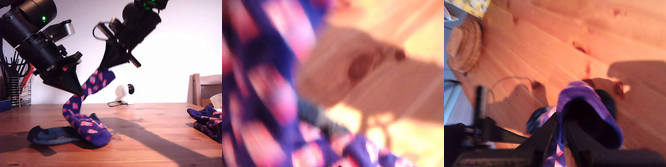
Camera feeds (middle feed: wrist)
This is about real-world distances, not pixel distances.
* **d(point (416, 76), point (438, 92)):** 25 mm
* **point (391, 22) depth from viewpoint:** 304 mm
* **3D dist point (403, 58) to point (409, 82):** 27 mm
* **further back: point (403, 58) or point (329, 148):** Point (403, 58)
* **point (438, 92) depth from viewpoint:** 263 mm
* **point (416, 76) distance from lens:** 272 mm
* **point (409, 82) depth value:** 267 mm
